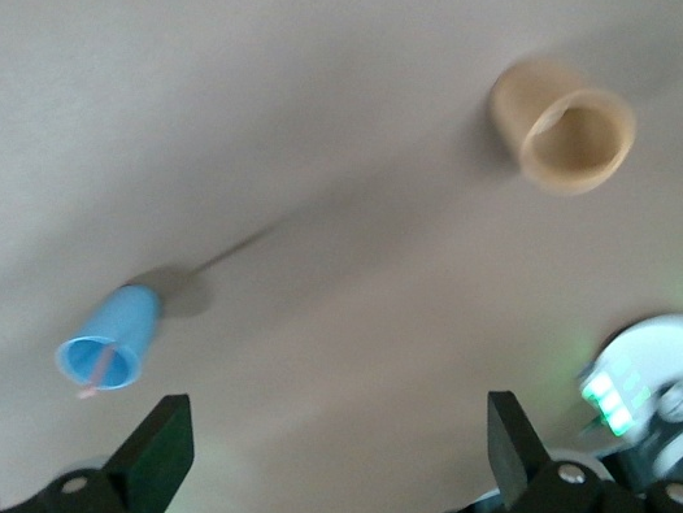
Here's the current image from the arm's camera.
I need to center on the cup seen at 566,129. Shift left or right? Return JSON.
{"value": "right"}

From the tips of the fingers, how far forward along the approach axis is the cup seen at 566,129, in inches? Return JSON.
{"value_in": 12.9}

